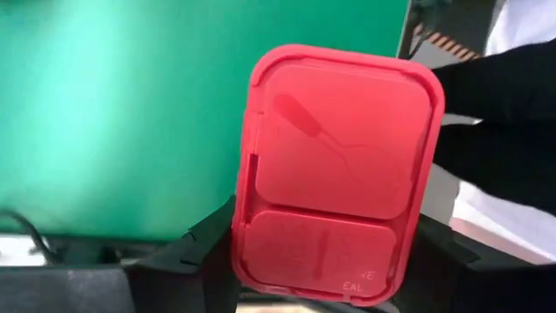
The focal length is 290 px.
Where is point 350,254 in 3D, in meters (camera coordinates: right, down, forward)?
(0.019, 0.026, 0.074)

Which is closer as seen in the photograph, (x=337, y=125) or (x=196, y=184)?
(x=337, y=125)

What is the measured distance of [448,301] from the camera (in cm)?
6.2

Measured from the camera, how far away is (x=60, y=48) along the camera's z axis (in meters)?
0.281

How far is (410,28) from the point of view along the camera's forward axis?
0.444 m

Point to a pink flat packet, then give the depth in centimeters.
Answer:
(337,170), 7.1 centimeters

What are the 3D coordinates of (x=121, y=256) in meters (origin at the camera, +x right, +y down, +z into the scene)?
(-0.169, 0.108, 0.307)

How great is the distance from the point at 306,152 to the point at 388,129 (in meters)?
0.021

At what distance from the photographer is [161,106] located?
1.061 feet

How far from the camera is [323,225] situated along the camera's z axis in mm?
73

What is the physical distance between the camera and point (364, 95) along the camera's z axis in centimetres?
6.8

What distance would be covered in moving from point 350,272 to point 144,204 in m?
0.308

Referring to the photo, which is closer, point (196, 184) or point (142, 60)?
point (142, 60)

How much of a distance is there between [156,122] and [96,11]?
12.2 centimetres

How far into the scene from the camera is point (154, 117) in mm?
322

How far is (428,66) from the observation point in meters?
1.568

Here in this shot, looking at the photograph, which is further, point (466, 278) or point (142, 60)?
point (142, 60)
